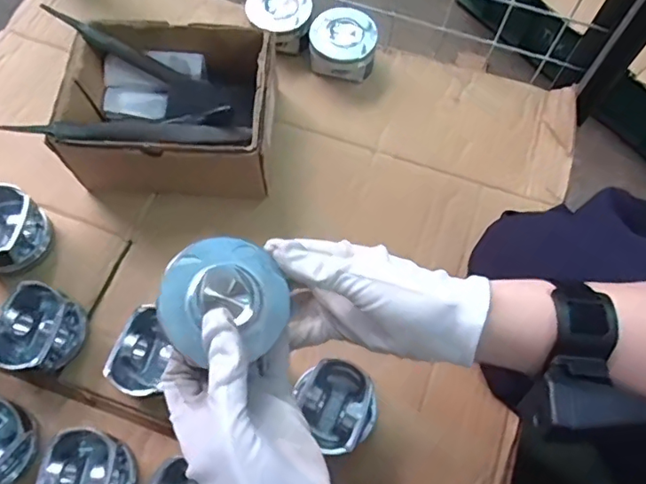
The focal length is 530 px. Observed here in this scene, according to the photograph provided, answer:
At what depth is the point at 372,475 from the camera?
469 millimetres

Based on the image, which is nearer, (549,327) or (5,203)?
(549,327)

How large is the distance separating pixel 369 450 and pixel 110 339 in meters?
0.265

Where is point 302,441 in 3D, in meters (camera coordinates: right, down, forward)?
(-0.012, 0.117, 0.311)

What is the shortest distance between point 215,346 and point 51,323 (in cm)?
25.6

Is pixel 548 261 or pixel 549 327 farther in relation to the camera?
pixel 548 261

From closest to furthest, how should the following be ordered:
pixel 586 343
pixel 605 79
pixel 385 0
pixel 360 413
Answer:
pixel 586 343
pixel 360 413
pixel 385 0
pixel 605 79

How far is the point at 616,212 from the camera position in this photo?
446 millimetres

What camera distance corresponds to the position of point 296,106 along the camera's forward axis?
599mm

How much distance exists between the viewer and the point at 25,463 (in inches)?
17.73

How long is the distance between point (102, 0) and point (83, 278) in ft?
1.147

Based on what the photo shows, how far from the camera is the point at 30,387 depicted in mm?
486

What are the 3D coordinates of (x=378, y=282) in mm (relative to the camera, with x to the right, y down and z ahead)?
(33, 24, 315)

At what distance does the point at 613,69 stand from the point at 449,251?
0.415 meters

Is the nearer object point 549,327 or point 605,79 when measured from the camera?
point 549,327

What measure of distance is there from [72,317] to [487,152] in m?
0.459

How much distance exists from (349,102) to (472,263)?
0.796ft

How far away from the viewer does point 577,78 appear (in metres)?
0.592

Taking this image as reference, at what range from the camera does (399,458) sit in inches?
18.84

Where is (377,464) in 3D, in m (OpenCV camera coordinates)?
(0.048, 0.198, 0.474)

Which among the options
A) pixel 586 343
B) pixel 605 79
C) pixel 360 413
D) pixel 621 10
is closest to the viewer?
pixel 586 343

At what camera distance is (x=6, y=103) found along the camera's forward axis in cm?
59.6

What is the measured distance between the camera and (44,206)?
1.826 ft
